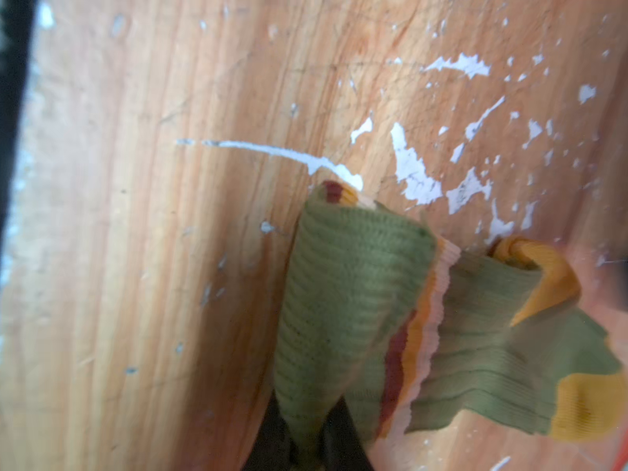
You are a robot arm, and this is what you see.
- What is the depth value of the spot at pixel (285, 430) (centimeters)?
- ~6.7 cm
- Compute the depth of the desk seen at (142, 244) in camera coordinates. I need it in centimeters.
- ~6.7 cm
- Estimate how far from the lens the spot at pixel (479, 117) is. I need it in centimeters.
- ~11.7 cm
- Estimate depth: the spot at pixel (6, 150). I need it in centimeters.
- ~5.3 cm
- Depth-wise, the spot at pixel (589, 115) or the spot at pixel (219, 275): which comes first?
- The spot at pixel (219, 275)
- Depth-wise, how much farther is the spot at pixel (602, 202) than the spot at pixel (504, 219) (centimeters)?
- ~5.7 cm
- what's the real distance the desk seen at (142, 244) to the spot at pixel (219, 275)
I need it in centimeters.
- ~2.2 cm
